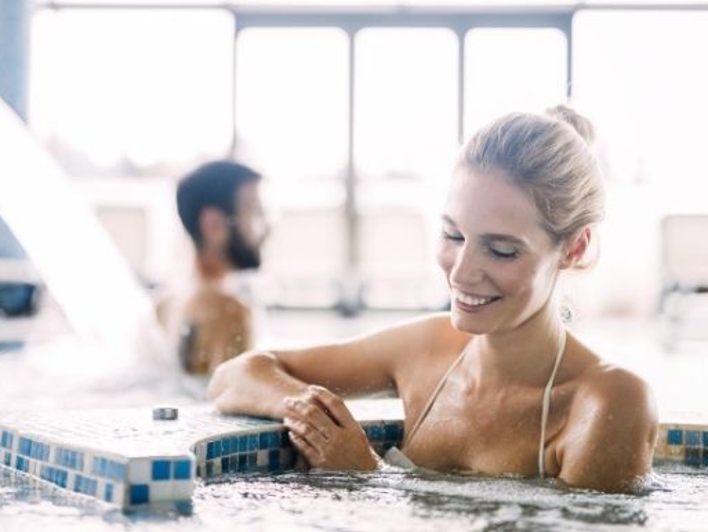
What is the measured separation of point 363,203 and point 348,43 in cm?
148

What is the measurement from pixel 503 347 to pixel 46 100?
9435 mm

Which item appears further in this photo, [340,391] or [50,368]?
[50,368]

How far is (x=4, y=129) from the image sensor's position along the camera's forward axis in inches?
192

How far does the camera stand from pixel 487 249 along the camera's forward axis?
1.83 metres

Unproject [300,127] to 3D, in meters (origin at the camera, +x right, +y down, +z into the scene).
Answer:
(-0.49, -1.27, 10.57)

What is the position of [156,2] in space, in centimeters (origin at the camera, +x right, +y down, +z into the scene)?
(-176, -236, 1025)

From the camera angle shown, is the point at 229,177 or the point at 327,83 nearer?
the point at 229,177

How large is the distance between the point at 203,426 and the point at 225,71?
8.69 meters

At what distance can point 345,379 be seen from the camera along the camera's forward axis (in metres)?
2.37

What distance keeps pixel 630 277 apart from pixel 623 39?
330cm

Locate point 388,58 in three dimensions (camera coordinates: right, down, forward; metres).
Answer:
(0.31, -1.87, 10.44)

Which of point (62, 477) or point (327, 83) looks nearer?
point (62, 477)

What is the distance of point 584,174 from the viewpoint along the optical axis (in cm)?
189

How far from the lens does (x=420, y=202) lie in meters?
11.1

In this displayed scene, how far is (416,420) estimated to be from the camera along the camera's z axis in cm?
226

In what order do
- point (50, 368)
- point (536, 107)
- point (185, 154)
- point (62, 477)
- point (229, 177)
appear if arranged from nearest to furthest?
point (62, 477) < point (536, 107) < point (229, 177) < point (50, 368) < point (185, 154)

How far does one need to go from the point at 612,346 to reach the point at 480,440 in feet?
18.1

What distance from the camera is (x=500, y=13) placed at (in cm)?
1044

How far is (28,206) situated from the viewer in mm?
5306

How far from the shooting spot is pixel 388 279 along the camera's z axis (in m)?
10.3

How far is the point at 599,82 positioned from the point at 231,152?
335 centimetres

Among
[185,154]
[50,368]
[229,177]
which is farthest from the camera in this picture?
[185,154]
